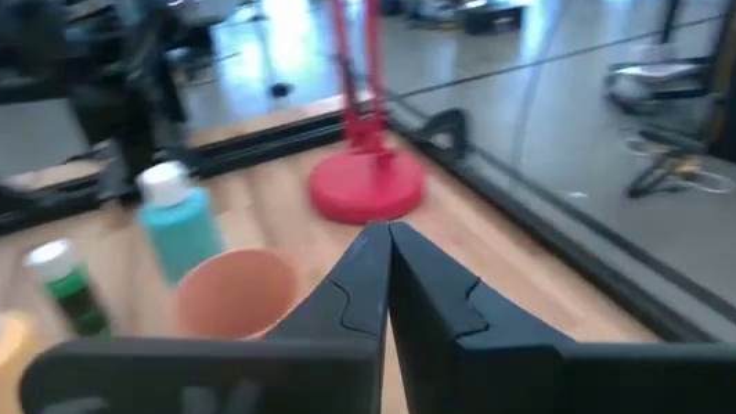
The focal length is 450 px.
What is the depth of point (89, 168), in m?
0.68
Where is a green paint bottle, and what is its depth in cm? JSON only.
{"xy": [54, 263], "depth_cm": 35.4}
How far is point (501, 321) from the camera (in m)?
0.06
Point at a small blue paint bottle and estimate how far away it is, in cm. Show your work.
Location: (177, 220)
Endpoints: (146, 233), (209, 205)
Span in pixels = sqrt((209 - 146)^2 + (233 - 205)^2) = 69 px
Real span: about 4.7 cm
Depth = focal length * real span / span in pixels = 450 * 4.7 / 69 = 30.7 cm
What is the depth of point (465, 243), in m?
0.47
